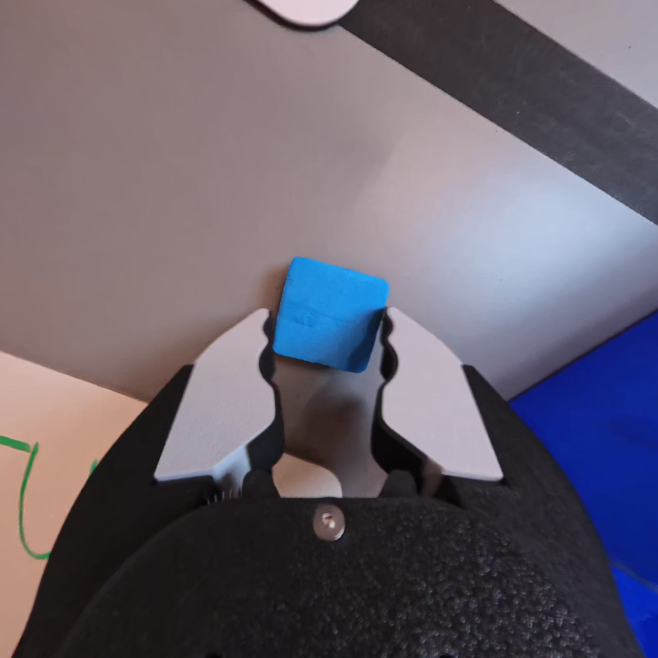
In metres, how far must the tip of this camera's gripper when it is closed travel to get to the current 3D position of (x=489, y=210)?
0.10

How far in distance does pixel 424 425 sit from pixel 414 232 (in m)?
0.12

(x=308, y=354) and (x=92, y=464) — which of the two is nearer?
(x=308, y=354)

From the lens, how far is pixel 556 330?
6.35 inches

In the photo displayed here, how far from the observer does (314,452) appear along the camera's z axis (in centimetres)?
16.7

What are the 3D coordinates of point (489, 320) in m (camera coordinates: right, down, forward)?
(0.093, -0.005, 0.160)

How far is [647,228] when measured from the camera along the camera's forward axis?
0.509ft

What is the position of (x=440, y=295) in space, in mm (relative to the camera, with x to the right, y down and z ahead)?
(64, -19, 157)

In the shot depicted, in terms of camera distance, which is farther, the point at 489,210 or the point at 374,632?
the point at 489,210

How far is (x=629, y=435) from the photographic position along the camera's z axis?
104 mm

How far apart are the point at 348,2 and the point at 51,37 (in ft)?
0.48

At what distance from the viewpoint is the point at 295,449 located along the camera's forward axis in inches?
6.55

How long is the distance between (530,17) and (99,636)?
26.1cm

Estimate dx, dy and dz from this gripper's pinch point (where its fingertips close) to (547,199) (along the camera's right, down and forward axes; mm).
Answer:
(121, -63, 8)

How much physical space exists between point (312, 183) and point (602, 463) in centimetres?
17.4

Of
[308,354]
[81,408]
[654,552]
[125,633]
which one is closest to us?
[125,633]

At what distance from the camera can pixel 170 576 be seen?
43 mm

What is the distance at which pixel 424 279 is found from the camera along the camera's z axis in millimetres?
156

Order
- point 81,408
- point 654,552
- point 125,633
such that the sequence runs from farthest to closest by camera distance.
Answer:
point 81,408, point 654,552, point 125,633

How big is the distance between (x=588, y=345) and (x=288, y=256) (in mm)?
183

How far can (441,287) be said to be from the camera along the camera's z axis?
157 millimetres

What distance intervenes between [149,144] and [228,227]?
0.185 feet

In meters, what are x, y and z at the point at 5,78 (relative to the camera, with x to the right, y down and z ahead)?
(-0.160, -0.124, 0.137)

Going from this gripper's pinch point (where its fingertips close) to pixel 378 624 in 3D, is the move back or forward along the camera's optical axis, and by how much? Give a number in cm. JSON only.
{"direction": "back", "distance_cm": 10.5}

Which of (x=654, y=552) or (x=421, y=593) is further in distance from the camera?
(x=654, y=552)

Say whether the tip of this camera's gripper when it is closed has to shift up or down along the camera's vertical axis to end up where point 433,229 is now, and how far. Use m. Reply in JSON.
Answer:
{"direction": "up", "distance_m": 0.047}

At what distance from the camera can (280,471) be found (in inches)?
6.55
